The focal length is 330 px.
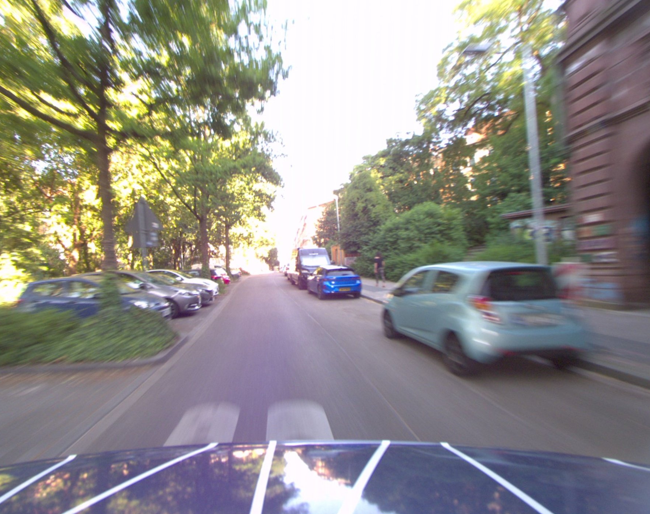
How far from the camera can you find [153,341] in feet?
18.9

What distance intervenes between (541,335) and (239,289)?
1965 centimetres

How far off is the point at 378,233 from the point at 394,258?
15.1ft

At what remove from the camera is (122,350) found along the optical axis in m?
5.15

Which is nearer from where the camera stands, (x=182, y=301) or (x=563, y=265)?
(x=182, y=301)

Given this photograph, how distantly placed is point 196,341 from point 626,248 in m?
9.71

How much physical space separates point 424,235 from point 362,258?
9.27 metres

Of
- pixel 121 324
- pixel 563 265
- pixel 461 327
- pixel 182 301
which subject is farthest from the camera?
pixel 563 265

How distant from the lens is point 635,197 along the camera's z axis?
27.4 ft

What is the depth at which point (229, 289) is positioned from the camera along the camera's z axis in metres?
22.4

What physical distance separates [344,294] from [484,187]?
15.0 metres

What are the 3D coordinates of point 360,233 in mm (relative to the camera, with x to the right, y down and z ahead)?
(2367, -1670, 25208)

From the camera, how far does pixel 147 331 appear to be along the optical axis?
5.93 metres

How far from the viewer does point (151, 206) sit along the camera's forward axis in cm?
2766

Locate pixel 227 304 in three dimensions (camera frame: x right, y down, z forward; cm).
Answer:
(-431, 209, 1399)

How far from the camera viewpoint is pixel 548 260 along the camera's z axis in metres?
11.6

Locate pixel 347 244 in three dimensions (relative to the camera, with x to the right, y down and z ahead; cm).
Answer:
(154, -91, 2660)

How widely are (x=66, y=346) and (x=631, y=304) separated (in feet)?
38.4

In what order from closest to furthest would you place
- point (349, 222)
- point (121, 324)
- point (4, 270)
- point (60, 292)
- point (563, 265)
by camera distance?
point (121, 324)
point (60, 292)
point (563, 265)
point (4, 270)
point (349, 222)

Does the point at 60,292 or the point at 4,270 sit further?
the point at 4,270

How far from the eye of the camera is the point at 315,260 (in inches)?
794

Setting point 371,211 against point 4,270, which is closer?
point 4,270

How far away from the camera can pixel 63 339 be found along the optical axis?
584 centimetres
